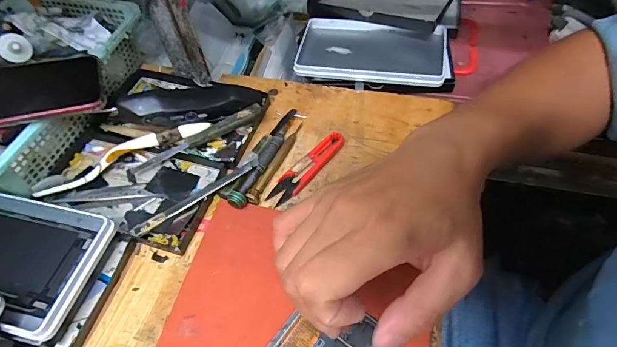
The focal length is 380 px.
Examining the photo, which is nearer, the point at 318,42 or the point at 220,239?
the point at 220,239

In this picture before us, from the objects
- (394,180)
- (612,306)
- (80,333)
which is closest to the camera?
(394,180)

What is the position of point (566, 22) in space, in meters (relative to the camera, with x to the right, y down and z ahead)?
(0.364, -0.213, 0.543)

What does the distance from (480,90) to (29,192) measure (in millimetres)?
514

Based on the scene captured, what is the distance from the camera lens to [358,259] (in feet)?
0.616

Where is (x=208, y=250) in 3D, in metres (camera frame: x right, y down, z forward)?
(-0.090, 0.070, 0.347)

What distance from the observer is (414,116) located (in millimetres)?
424

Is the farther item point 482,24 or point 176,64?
point 482,24

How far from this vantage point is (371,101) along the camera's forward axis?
43.9cm

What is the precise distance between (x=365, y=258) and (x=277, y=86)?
1.058 feet

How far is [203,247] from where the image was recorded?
35.1cm

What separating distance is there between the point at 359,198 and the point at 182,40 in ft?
1.005

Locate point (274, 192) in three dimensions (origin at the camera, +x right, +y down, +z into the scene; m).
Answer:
(-0.033, 0.019, 0.382)

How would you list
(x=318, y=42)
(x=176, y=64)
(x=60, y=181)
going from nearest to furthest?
(x=60, y=181)
(x=176, y=64)
(x=318, y=42)

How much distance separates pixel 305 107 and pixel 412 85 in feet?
0.428

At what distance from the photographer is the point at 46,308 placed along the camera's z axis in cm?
29.4

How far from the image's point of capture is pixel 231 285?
0.327 metres

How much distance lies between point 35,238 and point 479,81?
0.509 metres

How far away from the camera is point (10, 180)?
1.177 ft

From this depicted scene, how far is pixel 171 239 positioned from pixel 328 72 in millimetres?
265

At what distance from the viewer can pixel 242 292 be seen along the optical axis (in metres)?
0.323

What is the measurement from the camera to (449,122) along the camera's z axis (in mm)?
265

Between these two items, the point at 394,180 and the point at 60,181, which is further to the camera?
the point at 60,181
